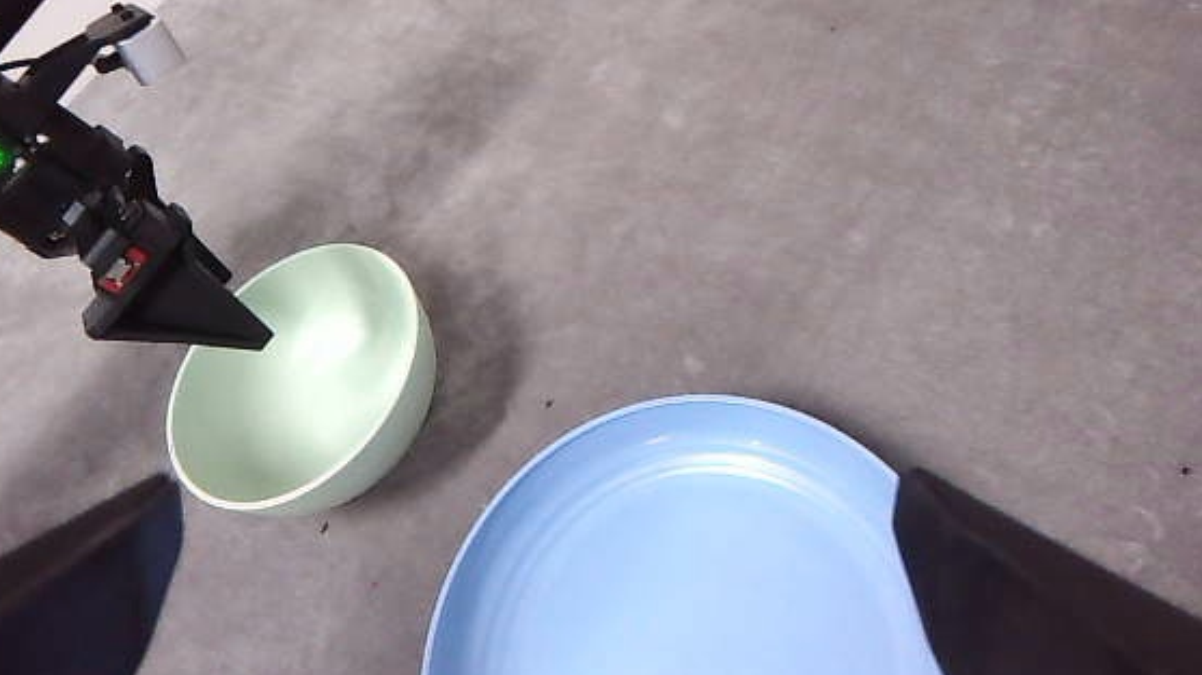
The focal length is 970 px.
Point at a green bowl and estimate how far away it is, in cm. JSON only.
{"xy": [288, 428], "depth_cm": 48.7}
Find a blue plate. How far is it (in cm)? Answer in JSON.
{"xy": [676, 607], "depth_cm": 36.4}
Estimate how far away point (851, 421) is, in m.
0.382
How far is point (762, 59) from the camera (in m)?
0.507
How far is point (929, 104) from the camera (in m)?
0.448
